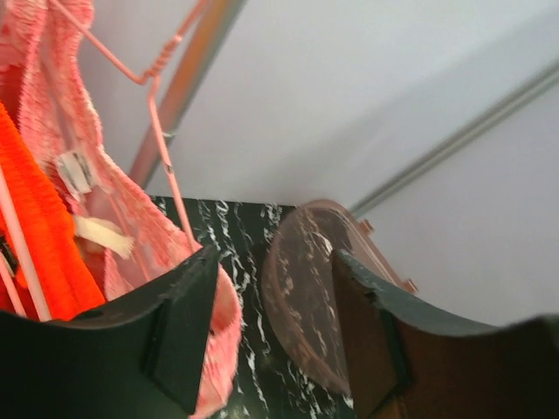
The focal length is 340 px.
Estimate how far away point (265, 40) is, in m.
0.431
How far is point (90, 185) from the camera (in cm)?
27.7
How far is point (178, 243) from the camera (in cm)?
24.7
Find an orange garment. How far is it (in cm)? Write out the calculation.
Position in the image: (71, 290)
Edge pixels: (18, 217), (61, 200)
Span in pixels = √((61 - 18)² + (217 - 200)²) = 46 px
Physical span ≈ 3.0 cm
Depth = focal length · physical span / span in pixels = 340 · 3.0 / 46 = 22.2 cm
